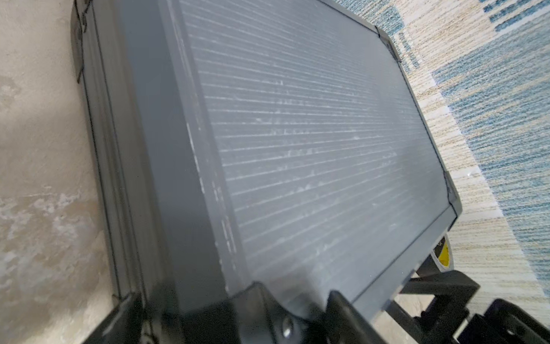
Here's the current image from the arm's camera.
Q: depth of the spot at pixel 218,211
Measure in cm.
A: 7.3cm
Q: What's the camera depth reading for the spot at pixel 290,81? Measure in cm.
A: 12.6cm
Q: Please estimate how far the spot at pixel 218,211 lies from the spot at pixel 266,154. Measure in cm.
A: 3.2cm
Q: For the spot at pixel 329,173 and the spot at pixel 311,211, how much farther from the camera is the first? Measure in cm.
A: 2.0cm
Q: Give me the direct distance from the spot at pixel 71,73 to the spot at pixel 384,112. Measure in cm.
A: 22.6cm
